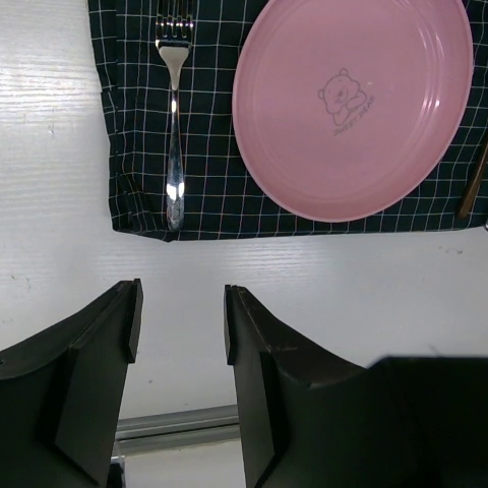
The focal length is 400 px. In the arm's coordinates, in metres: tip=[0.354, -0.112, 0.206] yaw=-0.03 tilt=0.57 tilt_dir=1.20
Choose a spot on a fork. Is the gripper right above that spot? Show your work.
Fork: pixel (174, 24)
Spot straight below the gripper: (141, 191)
Gap right in the picture ≈ 0.027 m
Gap up in the picture ≈ 0.119 m
Picture right, in the arm's axes = (cos(yaw), sin(yaw)) = (cos(-0.03), sin(-0.03)) = (1.000, -0.030)
Picture up, in the arm's axes = (-sin(yaw), cos(yaw)) = (0.030, 1.000)
Move = gap right × picture right + gap up × picture up = 0.027 × (1.000, -0.030) + 0.119 × (0.030, 1.000) = (0.031, 0.118) m
New position = tip + move = (0.354, -0.112) + (0.031, 0.118) = (0.385, 0.006) m
Distance to move = √(0.031² + 0.118²) = 0.122 m
Lined up (within 0.02 m)? 0.122 ≥ 0.02, so no
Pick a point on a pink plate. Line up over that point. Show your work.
Pink plate: pixel (351, 94)
Spot straight below the gripper: (141, 191)
Gap right in the picture ≈ 0.174 m
Gap up in the picture ≈ 0.074 m
Picture right, in the arm's axes = (cos(yaw), sin(yaw)) = (cos(-0.03), sin(-0.03)) = (1.000, -0.030)
Picture up, in the arm's axes = (-sin(yaw), cos(yaw)) = (0.030, 1.000)
Move = gap right × picture right + gap up × picture up = 0.174 × (1.000, -0.030) + 0.074 × (0.030, 1.000) = (0.176, 0.069) m
New position = tip + move = (0.354, -0.112) + (0.176, 0.069) = (0.530, -0.043) m
Distance to move = √(0.176² + 0.069²) = 0.189 m
Already lined up (within 0.02 m)? 0.189 ≥ 0.02, so no
